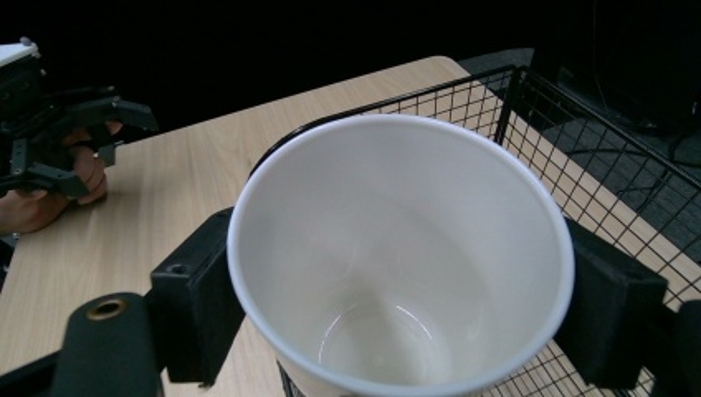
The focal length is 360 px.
From the viewpoint of this photo, pixel (60, 325) is 0.32 metres away.
From where the picture was taken, pixel (38, 181) is about 0.29 metres away.
The range from the camera to pixel (440, 318) is 0.12 metres.
Pixel (384, 148) sits 0.09 metres from the camera.
The depth of pixel (432, 318) is 0.12 metres.
